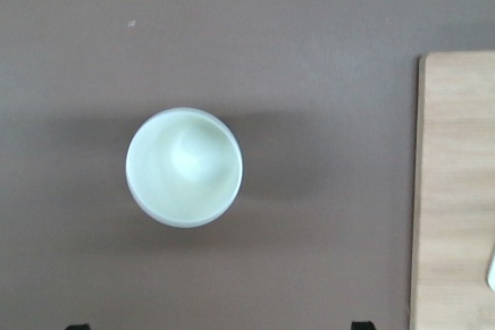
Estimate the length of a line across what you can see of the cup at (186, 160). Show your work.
True span ~ 7.7 cm
Edges: (157, 220), (210, 114)
Span in the image = sqrt((210 - 157)**2 + (220 - 114)**2) = 119 px
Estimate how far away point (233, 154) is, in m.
0.301
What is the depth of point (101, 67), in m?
0.357
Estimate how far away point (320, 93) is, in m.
0.351
